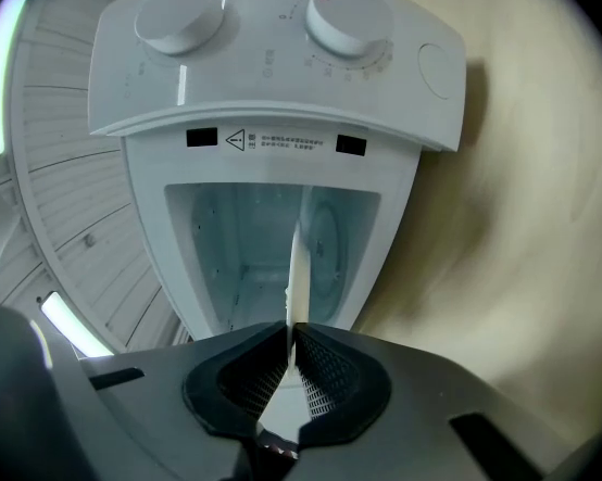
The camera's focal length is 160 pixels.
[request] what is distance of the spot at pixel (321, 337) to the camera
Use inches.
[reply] 3.3
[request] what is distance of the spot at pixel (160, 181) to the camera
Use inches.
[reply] 3.6
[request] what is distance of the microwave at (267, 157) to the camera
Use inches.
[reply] 4.1
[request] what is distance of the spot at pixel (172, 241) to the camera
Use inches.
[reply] 4.6
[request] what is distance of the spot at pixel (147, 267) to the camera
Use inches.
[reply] 79.0
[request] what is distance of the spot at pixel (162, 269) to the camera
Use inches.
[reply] 4.9
